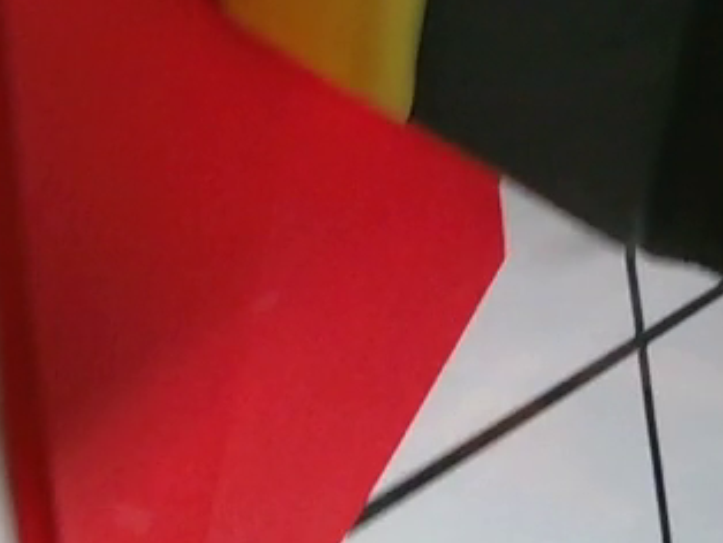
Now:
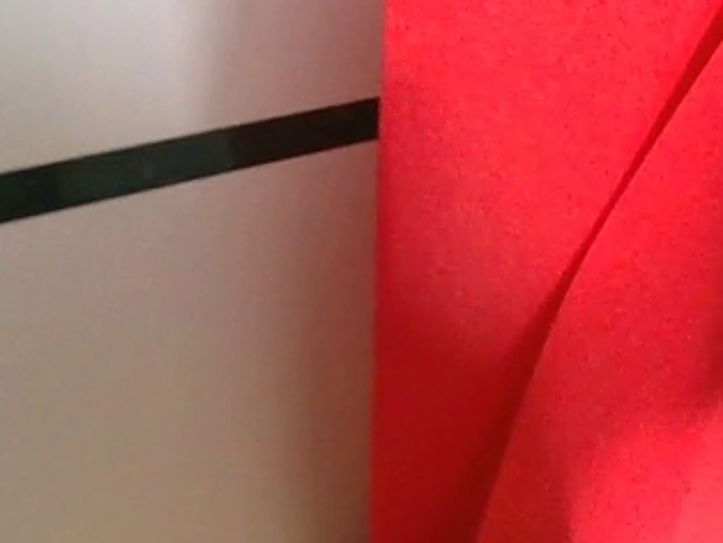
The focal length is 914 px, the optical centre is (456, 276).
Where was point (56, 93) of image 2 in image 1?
out of view
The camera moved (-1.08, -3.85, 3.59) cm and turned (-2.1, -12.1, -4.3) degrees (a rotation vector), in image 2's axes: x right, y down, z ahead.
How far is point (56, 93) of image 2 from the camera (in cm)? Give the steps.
In image 1: out of view, so can't triangulate
Depth by eye ≈ 7.3 cm
